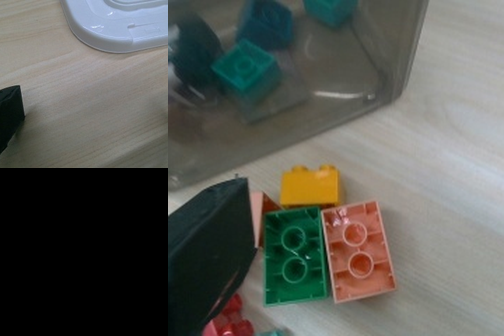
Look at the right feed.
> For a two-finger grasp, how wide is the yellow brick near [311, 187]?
About 0.8 in, judging by the image.
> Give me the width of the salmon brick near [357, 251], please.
Maybe 1.2 in.
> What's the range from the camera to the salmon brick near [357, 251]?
6.3 in.
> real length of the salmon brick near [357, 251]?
Looks like 1.9 in.
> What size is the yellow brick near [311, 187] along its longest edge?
1.3 in, roughly.
